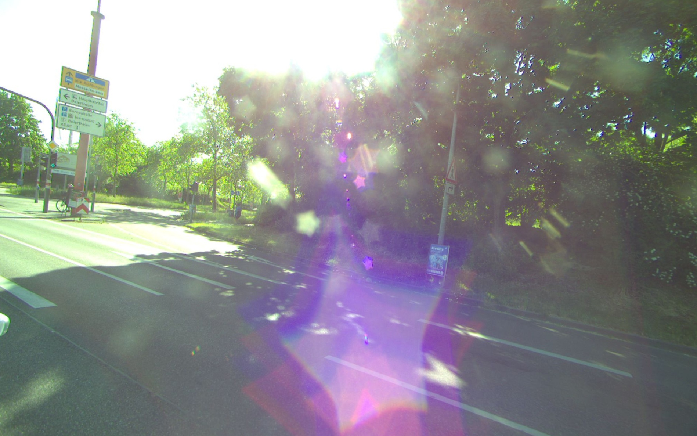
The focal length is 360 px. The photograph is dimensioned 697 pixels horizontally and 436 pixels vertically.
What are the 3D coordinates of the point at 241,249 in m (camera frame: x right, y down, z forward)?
(-4.38, 1.25, 14.83)

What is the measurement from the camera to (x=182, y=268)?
8633 millimetres

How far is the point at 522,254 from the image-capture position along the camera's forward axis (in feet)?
39.3

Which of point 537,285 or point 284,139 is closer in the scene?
point 537,285

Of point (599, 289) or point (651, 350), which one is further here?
point (599, 289)

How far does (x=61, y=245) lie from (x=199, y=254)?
346 cm

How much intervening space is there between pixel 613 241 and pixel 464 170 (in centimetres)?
543

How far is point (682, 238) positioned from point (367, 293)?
31.0 feet

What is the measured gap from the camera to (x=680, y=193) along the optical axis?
12.0 metres

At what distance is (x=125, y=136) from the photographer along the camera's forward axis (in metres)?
46.6

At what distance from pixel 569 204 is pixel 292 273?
406 inches

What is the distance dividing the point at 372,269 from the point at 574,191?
25.3ft

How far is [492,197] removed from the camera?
13408mm

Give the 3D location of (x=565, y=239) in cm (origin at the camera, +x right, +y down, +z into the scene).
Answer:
(780, 75, 1300)

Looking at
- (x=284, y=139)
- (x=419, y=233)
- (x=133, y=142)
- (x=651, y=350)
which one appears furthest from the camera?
(x=133, y=142)

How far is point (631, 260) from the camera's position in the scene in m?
10.4

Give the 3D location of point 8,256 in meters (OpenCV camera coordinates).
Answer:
(-6.90, 0.75, 7.36)

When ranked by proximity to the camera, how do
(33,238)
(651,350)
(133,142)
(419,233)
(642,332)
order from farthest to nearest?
(133,142)
(419,233)
(33,238)
(642,332)
(651,350)

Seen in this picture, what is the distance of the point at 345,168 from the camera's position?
14.1 m

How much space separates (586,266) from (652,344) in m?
5.00

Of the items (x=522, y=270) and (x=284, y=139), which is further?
(x=284, y=139)

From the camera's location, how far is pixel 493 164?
1253 cm

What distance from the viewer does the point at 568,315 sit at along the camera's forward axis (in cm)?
839
